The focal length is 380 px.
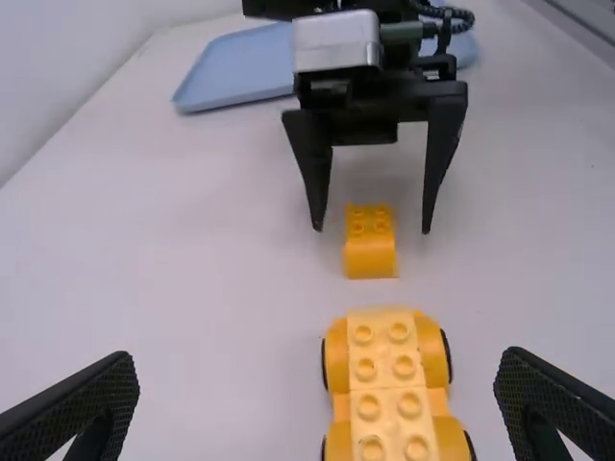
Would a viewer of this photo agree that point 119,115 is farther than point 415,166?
Yes

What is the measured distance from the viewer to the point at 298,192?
12.63 inches

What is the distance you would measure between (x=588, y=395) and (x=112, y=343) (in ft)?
0.849

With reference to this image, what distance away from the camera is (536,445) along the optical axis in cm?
8.0

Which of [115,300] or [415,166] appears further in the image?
[415,166]

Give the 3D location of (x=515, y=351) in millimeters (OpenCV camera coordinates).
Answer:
(47, 28, 88)

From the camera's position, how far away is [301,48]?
176 millimetres

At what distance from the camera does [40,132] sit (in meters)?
0.507

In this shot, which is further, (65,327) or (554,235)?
(65,327)

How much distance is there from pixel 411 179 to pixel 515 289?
0.404 feet

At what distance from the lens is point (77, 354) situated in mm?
243

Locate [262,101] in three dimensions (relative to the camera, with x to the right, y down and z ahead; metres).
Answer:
(-0.065, -0.163, 0.461)

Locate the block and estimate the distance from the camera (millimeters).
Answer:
(370,241), 235 millimeters

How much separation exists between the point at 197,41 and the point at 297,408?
2.298 feet

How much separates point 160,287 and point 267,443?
0.460ft

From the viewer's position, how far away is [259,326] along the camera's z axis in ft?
0.768

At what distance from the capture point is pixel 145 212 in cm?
34.1

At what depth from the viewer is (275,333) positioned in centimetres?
22.8
